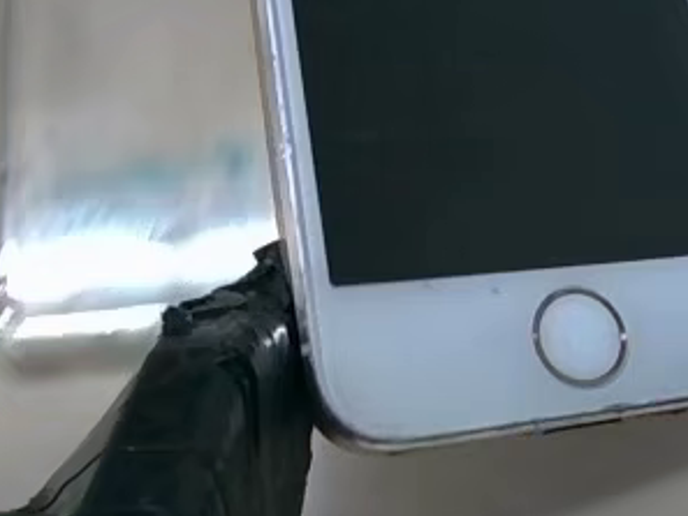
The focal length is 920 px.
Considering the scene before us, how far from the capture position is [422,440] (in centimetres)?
9.0

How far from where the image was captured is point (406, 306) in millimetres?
94

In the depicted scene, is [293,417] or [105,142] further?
[105,142]

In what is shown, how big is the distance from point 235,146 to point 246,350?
0.159ft

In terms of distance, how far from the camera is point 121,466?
67mm

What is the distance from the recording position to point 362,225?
0.095 metres

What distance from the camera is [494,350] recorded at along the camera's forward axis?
3.67 inches

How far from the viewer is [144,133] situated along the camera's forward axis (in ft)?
0.412

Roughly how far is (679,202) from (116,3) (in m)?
0.082

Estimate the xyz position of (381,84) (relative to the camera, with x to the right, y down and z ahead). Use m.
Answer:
(0.004, -0.019, 0.099)

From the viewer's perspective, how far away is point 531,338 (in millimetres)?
94

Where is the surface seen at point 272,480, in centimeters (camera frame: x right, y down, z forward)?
(-0.6, 1.9, 7.9)

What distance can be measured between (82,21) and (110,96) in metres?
0.013

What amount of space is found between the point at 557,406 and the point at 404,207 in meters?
0.026

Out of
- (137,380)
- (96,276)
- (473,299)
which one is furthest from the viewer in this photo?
(96,276)

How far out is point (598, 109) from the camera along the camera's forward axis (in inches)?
4.03

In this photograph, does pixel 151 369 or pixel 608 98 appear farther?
pixel 608 98

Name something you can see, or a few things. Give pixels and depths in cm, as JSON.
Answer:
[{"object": "case", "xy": [79, 31], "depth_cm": 13.1}]
